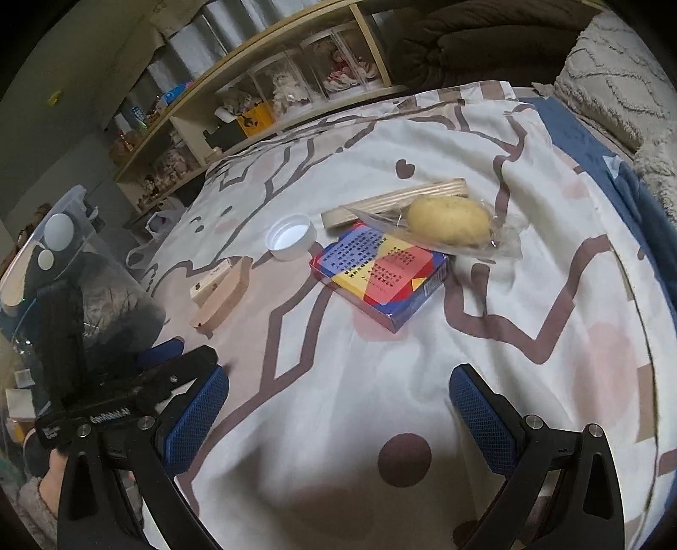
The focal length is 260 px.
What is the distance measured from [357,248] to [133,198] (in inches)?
58.81

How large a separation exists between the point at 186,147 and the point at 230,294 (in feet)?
3.08

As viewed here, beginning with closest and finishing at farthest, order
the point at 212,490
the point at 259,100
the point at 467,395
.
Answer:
1. the point at 467,395
2. the point at 212,490
3. the point at 259,100

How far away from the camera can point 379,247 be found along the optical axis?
0.607ft

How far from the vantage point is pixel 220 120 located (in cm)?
76.0

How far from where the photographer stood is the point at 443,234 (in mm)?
156

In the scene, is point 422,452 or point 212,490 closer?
point 422,452

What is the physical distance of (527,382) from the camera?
0.09m

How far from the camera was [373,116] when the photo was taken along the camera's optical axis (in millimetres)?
341

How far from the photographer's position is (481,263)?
0.14 metres

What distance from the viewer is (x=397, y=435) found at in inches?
4.20

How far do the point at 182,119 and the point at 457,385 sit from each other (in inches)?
40.98

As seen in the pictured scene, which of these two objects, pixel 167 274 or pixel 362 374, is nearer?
pixel 362 374

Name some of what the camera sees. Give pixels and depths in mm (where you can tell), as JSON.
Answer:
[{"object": "card box", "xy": [381, 273], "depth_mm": 169}, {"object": "clear plastic bin", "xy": [55, 271]}]

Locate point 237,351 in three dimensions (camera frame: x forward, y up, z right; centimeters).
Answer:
(19.1, -4.7, -8.1)

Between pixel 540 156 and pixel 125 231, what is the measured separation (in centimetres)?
244.4

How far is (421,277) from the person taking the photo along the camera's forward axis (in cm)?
15.6

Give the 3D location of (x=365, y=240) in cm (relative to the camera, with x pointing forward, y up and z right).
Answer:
(19.5, 3.9, 1.9)
